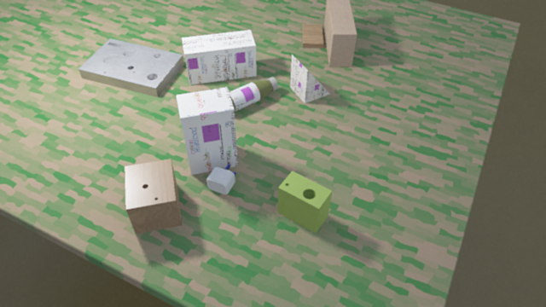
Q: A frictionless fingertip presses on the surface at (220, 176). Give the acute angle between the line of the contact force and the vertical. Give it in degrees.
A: 1 degree.
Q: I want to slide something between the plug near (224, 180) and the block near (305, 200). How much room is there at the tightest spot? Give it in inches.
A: 4.0 inches.
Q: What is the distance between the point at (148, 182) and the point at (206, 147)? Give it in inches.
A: 5.1 inches.
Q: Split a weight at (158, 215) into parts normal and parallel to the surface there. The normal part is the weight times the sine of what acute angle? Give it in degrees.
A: 0 degrees.
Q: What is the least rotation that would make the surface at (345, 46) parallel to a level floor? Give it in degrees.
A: 90 degrees.
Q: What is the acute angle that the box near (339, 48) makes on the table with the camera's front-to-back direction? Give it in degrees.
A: 0 degrees.
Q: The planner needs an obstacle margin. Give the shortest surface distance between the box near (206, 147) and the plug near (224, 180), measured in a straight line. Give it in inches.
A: 0.2 inches.
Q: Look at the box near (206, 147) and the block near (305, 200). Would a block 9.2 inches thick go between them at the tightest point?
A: No.
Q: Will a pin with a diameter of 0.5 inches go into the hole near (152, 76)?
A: Yes.
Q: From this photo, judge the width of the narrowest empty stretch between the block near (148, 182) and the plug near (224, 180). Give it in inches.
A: 2.3 inches.
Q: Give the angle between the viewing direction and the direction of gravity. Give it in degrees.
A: 42 degrees.
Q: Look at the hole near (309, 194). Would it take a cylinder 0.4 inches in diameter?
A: Yes.
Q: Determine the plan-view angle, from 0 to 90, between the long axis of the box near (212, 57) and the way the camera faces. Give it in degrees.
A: 77 degrees.
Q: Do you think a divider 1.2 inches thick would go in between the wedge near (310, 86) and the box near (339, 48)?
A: Yes.
